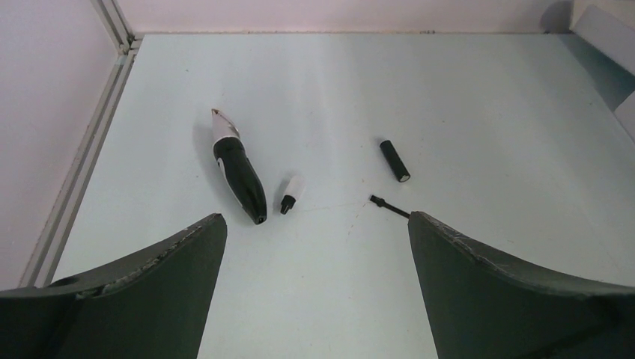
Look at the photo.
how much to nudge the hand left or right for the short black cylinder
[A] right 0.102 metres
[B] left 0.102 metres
[A]
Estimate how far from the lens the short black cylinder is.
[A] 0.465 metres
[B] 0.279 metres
[A]
